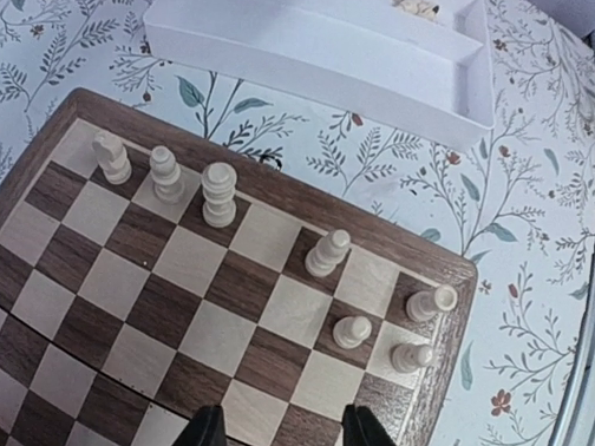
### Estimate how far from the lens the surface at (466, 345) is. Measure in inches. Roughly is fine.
About 9 in from the camera.

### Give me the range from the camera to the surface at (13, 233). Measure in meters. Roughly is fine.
Somewhere near 0.19 m.

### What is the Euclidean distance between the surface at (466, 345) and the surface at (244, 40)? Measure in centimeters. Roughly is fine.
Looks like 27 cm.

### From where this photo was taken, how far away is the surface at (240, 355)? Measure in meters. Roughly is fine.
Roughly 0.19 m.

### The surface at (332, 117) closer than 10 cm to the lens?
No.

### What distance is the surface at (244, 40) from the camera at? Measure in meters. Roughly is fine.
Roughly 0.29 m.

